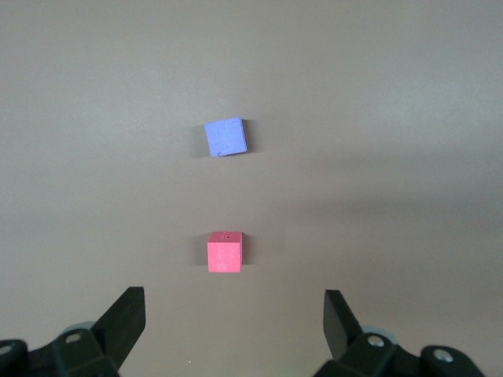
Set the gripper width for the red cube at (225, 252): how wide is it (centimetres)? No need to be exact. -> about 6 cm
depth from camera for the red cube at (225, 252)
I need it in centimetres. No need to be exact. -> about 56 cm
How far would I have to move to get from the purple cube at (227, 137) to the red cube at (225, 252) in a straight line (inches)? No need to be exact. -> about 8 in
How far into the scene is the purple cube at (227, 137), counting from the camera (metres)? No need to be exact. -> about 0.52 m
